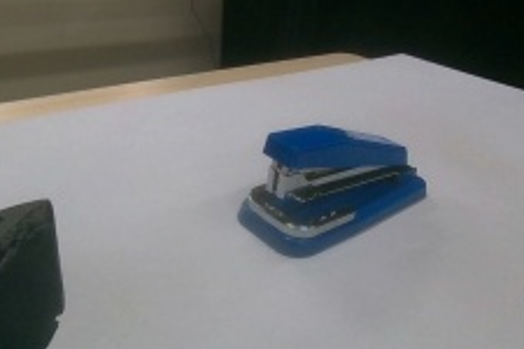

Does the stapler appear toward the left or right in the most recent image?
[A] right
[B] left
[A] right
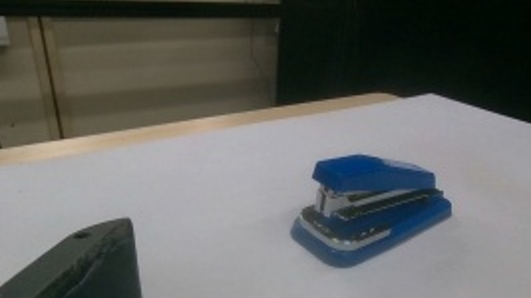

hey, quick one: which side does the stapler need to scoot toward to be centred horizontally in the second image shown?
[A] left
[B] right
[A] left
